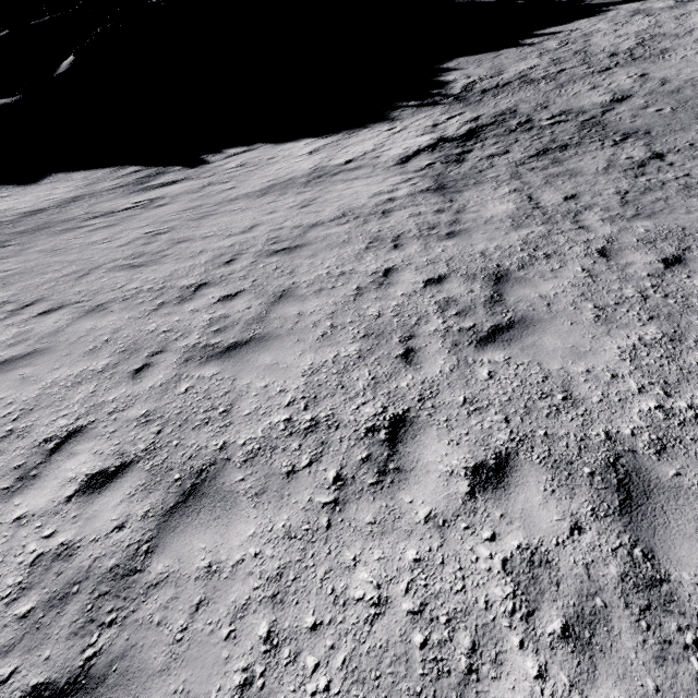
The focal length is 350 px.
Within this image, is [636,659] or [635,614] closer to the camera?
[636,659]

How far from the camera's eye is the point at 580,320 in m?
5.15

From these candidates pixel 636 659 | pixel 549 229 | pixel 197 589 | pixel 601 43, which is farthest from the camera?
pixel 601 43

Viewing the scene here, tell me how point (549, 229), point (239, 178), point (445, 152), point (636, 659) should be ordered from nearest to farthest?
1. point (636, 659)
2. point (549, 229)
3. point (445, 152)
4. point (239, 178)

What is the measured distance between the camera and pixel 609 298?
18.1 ft

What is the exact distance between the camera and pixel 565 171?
1119 cm

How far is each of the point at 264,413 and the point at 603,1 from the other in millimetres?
65938

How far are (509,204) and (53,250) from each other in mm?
14378

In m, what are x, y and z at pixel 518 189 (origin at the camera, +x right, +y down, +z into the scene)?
(5.16, -4.86, 10.62)

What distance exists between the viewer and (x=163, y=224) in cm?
1262

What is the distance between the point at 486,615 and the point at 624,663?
0.81 meters

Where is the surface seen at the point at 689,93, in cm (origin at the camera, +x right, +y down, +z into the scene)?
(1493, -1120, 1529)

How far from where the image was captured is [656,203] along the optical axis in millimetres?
8305

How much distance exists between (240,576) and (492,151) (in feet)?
54.6

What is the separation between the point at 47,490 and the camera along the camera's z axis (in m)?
3.82

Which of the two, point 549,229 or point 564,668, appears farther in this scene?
point 549,229

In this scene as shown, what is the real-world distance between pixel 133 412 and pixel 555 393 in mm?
5349

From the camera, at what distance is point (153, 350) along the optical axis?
586cm

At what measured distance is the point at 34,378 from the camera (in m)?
5.59

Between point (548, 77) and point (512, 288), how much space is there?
951 inches

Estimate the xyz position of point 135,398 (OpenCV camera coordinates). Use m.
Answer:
(-3.00, 0.70, 4.91)

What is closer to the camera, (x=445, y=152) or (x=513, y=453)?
(x=513, y=453)

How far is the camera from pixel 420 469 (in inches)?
137
